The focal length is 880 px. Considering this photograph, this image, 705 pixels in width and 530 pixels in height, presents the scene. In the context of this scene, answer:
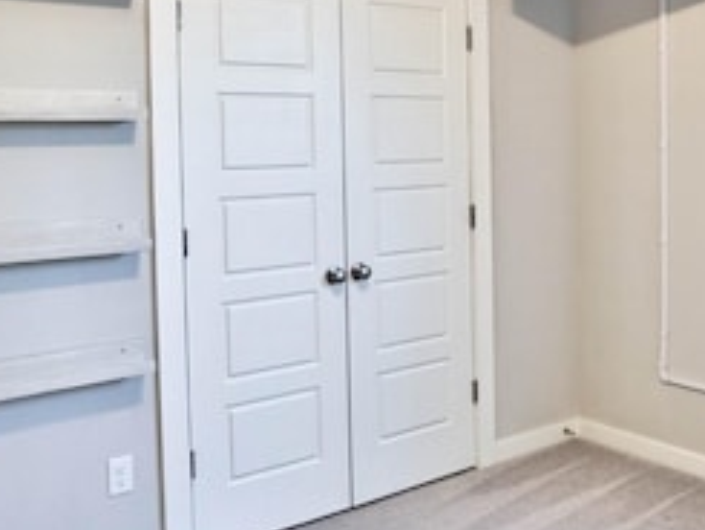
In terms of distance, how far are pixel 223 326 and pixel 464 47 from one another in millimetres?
1460

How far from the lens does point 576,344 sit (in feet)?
13.4

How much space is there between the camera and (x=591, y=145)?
3.88 m

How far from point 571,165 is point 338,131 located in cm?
123

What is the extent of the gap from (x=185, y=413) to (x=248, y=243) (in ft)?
1.94

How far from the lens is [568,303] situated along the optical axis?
4.04 metres

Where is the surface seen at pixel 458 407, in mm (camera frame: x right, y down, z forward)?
(461, 587, 3763)

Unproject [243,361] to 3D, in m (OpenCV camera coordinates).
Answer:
(-0.36, 0.32, 3.25)

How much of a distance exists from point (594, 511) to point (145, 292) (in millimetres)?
1786

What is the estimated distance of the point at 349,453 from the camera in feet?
11.5

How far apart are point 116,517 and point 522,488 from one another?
1498mm

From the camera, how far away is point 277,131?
3.20 metres

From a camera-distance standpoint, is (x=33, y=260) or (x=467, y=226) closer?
(x=33, y=260)

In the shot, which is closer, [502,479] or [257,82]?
[257,82]

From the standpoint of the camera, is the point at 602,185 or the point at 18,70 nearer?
the point at 18,70

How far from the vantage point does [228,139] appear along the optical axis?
3.11m

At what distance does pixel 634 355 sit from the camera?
3815 millimetres

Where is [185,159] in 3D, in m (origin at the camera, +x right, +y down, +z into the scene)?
(-0.53, -0.36, 3.03)

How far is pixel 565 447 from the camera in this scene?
3.99m

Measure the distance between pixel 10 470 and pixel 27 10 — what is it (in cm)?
135

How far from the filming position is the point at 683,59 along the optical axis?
3.39 metres
